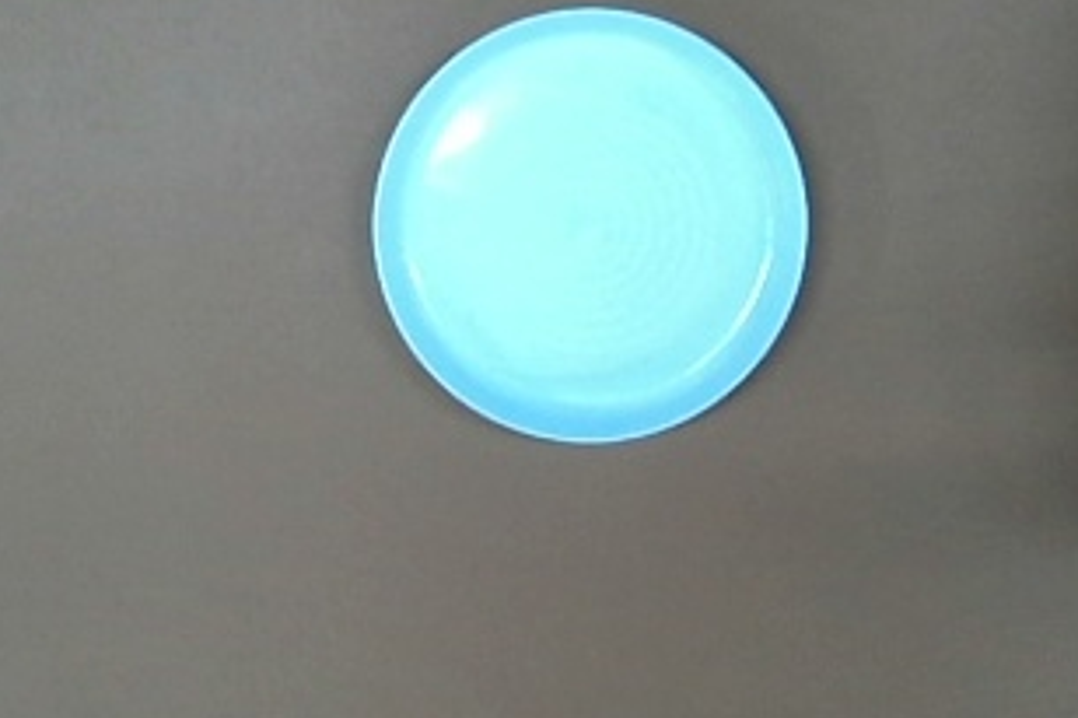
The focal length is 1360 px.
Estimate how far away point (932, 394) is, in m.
0.592
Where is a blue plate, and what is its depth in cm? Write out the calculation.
Pixel: (593, 190)
Opposite edges: (591, 8), (591, 443)
Span in pixels = 443 − 8 = 435 px
True span ≈ 18.7 cm
Depth = focal length × true span / span in pixels = 1360 × 18.7 / 435 = 58.5 cm
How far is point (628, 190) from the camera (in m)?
0.589
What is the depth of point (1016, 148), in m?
0.578
